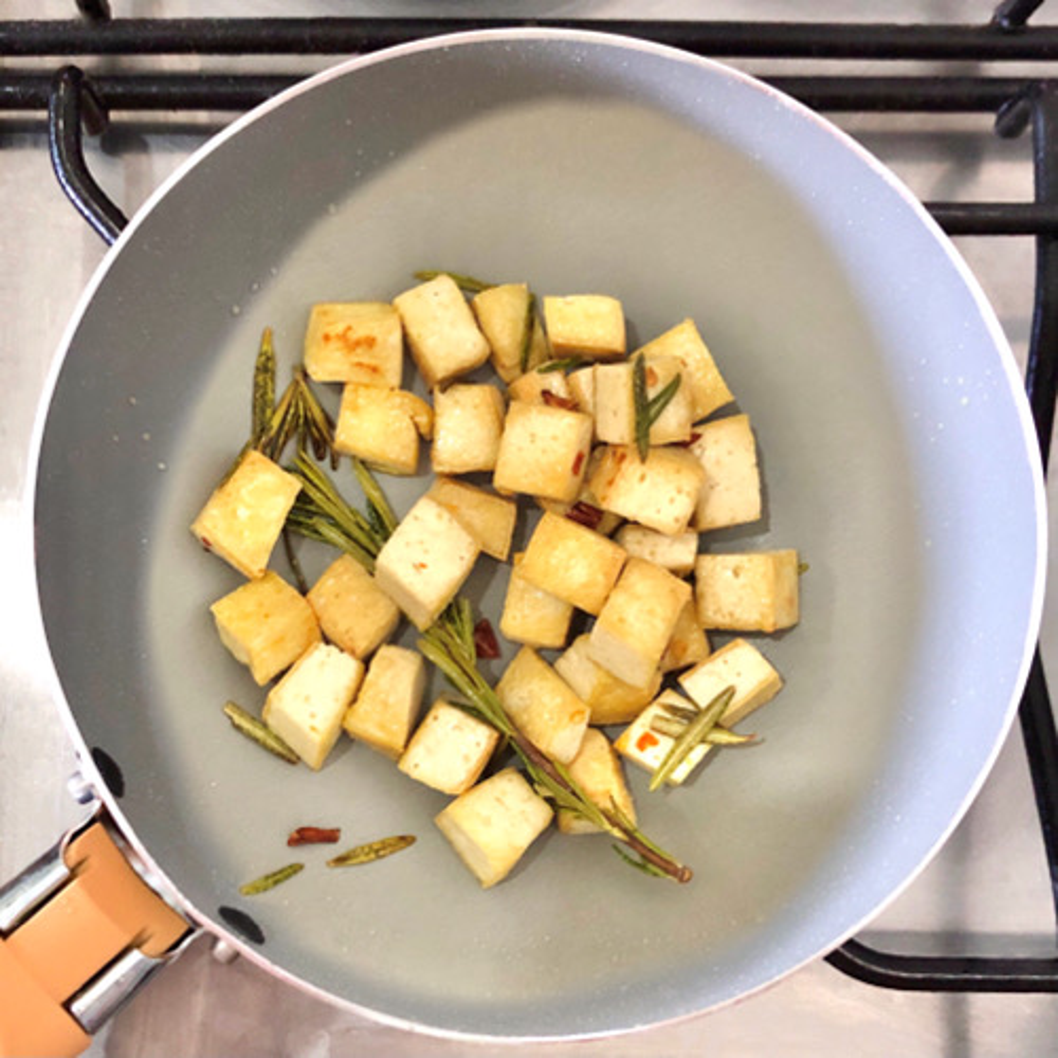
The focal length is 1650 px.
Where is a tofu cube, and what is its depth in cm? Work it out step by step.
Location: (248, 513)
Opposite edges: (225, 559), (271, 462)
Size in pixels = √((271 - 225)² + (559 - 462)²) = 107 px
Physical size ≈ 2.8 cm
Depth = focal length · physical size / size in pixels = 1650 · 2.8 / 107 = 43.2 cm
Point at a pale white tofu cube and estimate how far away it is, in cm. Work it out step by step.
Location: (426, 561)
Opposite edges: (409, 618), (441, 506)
Size in pixels = √((441 - 409)² + (618 - 506)²) = 116 px
Physical size ≈ 3.0 cm
Depth = focal length · physical size / size in pixels = 1650 · 3.0 / 116 = 42.7 cm
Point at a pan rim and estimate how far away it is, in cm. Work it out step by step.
Location: (616, 45)
Opposite edges: (117, 824), (921, 214)
Size in pixels = √((921 - 117)² + (824 - 214)²) = 1009 px
Physical size ≈ 24.6 cm
Depth = focal length · physical size / size in pixels = 1650 · 24.6 / 1009 = 40.2 cm
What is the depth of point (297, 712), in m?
0.420
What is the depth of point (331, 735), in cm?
42.6
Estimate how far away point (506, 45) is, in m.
0.417
